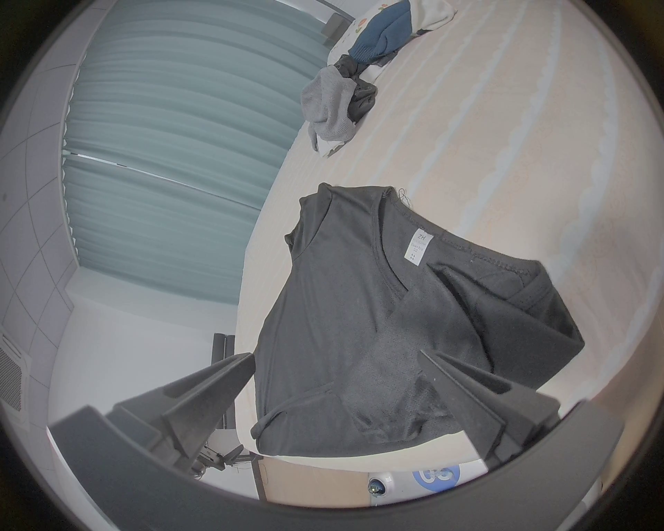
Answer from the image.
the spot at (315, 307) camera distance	28 cm
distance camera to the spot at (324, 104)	29 cm
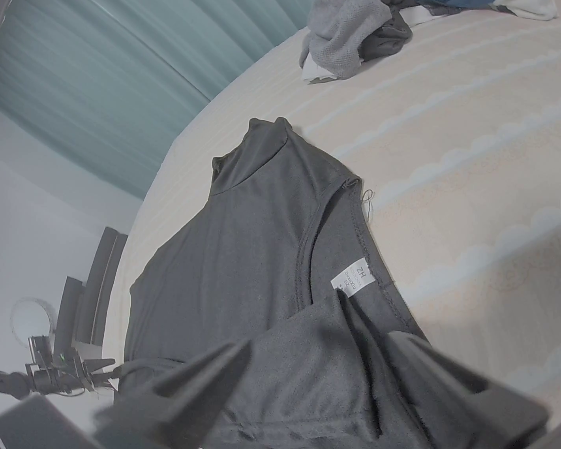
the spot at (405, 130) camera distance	16 cm
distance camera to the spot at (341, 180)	17 cm
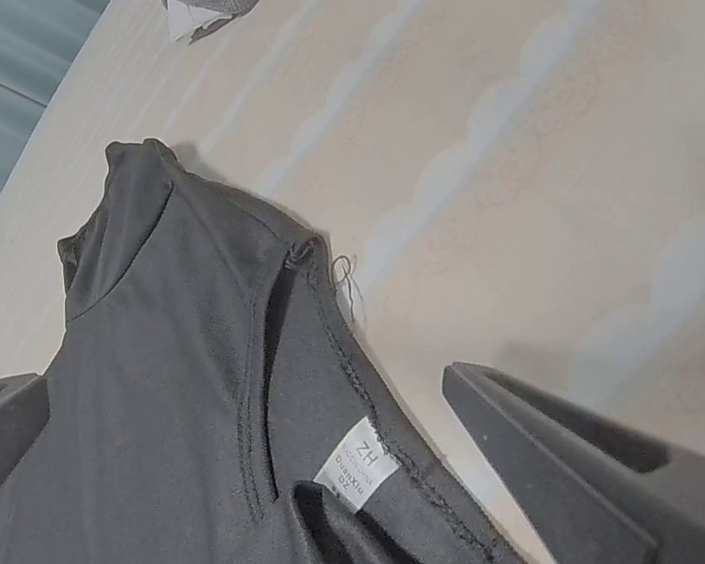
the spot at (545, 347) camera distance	12 cm
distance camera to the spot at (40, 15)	107 cm
